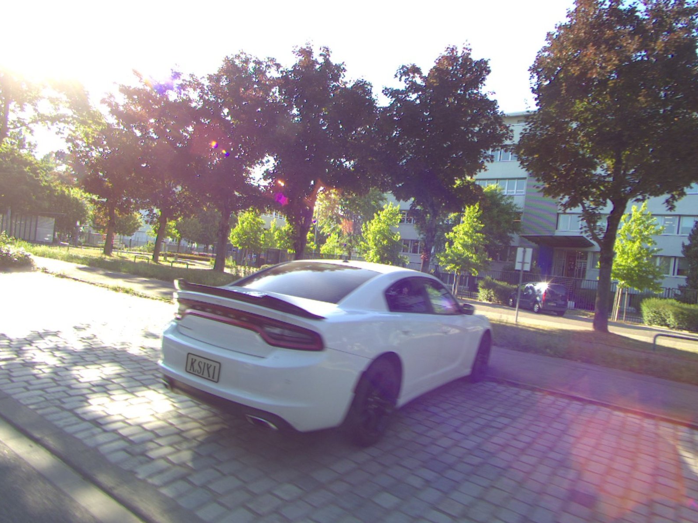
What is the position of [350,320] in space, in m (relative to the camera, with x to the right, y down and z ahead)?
(0.02, 0.44, 3.31)

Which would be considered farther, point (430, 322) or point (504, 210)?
point (504, 210)

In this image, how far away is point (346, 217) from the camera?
184ft

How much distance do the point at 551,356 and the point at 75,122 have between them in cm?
1687

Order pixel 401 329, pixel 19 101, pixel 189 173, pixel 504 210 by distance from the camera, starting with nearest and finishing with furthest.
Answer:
pixel 401 329 → pixel 19 101 → pixel 189 173 → pixel 504 210

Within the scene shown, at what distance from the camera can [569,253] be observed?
158 ft

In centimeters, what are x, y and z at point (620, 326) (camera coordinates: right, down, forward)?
(1419, 328, 2154)

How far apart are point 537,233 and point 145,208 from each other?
3676 centimetres

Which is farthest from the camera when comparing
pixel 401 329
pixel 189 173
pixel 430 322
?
pixel 189 173

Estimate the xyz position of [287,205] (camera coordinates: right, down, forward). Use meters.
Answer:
(-2.67, -2.36, 19.26)

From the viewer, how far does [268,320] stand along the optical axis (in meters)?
3.05

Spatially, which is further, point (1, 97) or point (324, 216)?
point (324, 216)

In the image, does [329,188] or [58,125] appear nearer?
[58,125]

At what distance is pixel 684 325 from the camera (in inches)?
892

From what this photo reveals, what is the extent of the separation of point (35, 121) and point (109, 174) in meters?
11.2

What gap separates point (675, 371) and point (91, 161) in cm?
3545

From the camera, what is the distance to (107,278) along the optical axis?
15.6m

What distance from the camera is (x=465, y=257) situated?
30389 mm

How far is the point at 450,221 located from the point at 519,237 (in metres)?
10.6

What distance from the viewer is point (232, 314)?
321 cm

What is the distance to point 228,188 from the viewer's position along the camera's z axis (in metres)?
23.2

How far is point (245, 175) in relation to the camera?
26127mm

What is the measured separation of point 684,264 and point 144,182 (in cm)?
4439
